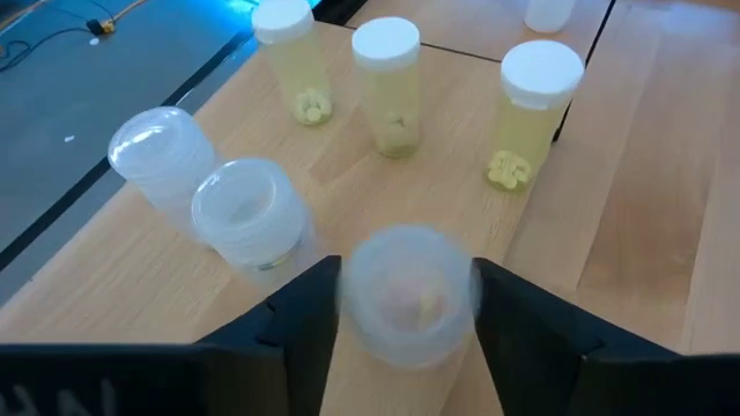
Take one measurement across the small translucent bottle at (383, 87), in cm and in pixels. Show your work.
True size ~ 2.5 cm
Edge pixels: (362, 87), (419, 87)
Size in the image = 419 - 362 = 57 px
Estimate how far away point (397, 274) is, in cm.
10.0
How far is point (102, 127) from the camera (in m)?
1.663
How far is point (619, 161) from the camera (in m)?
0.230
